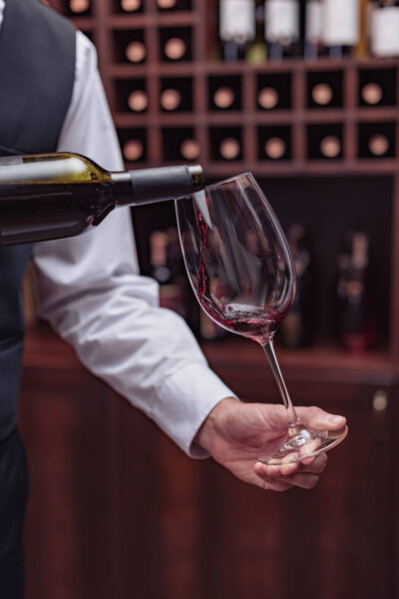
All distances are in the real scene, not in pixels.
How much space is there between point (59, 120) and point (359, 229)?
1269 millimetres

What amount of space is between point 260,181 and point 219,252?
4.95 feet

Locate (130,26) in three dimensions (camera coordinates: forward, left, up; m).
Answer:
(1.75, 0.18, 0.70)

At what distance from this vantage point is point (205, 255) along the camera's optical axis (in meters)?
0.62

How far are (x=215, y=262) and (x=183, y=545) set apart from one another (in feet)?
4.62

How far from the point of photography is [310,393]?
172 cm

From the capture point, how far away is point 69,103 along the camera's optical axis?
2.83 ft

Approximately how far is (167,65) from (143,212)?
0.45 metres

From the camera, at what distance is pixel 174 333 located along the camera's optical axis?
2.77 ft

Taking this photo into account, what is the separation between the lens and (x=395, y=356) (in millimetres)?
1695

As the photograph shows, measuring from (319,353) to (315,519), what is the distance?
0.42m

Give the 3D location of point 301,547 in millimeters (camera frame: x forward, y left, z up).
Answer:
(1759, -264, -639)

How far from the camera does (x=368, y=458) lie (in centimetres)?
171

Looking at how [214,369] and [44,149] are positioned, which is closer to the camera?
[44,149]

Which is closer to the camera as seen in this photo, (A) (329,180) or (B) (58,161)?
(B) (58,161)

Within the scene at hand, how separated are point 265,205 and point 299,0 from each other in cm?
137

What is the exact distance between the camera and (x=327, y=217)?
6.67 ft

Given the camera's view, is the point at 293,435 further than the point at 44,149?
No

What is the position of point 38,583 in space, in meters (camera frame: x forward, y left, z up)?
(1.91, 0.45, -0.80)

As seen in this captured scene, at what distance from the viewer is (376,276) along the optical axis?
6.39 feet

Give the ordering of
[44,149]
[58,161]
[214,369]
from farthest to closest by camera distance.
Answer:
1. [214,369]
2. [44,149]
3. [58,161]

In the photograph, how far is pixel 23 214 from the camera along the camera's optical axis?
476 millimetres

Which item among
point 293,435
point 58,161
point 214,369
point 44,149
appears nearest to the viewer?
point 58,161
